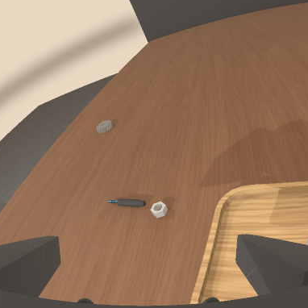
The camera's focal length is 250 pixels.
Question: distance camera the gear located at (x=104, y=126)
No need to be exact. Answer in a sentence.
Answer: It's roughly 42 centimeters from the lens.

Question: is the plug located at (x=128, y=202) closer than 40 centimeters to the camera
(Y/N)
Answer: Y.

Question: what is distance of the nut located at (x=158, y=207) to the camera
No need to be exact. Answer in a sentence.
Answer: Its depth is about 23 centimeters.

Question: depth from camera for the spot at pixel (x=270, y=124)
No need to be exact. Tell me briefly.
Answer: 27 centimeters.

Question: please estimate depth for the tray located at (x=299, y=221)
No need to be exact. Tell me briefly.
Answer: Close to 16 centimeters.

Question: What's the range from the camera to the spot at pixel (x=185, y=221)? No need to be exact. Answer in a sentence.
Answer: It's roughly 20 centimeters from the lens.

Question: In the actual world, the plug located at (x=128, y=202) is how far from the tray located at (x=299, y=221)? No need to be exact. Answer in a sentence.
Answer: The distance is about 16 centimeters.

